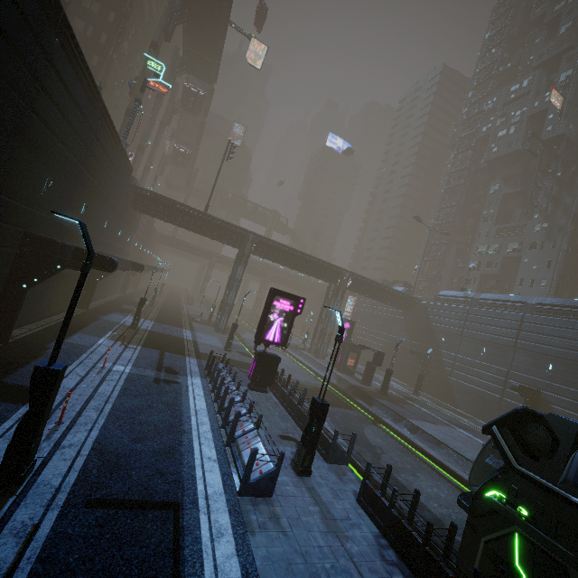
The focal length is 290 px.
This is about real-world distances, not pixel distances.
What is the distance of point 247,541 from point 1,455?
19.6 feet

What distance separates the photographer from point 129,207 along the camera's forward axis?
30.1m

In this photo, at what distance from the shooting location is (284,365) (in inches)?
1278

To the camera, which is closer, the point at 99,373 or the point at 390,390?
the point at 99,373

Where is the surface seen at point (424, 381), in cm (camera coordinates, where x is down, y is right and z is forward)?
(1203, 1755, 3756)

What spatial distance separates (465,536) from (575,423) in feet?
14.0

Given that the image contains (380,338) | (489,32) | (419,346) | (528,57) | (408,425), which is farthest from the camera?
(489,32)

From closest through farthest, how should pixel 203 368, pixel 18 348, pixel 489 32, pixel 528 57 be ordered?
1. pixel 18 348
2. pixel 203 368
3. pixel 528 57
4. pixel 489 32

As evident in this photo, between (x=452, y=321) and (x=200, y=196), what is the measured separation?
6603 centimetres

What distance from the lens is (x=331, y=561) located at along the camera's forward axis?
6617 mm

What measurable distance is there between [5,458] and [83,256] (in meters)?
9.49

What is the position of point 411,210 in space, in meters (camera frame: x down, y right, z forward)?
(-21.61, 33.85, 79.94)

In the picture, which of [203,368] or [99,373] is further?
[203,368]

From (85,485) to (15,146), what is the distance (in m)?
11.6

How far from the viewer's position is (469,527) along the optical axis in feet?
25.8

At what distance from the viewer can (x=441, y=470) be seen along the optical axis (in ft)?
53.2

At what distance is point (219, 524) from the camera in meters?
6.66

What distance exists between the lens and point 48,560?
483 centimetres

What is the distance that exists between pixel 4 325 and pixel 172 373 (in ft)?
24.2

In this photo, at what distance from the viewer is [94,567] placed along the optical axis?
494 centimetres

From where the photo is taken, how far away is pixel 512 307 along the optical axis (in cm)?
3144

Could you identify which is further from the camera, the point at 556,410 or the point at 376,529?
the point at 556,410

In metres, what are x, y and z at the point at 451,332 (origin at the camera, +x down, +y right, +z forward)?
(5.55, 20.53, 36.59)
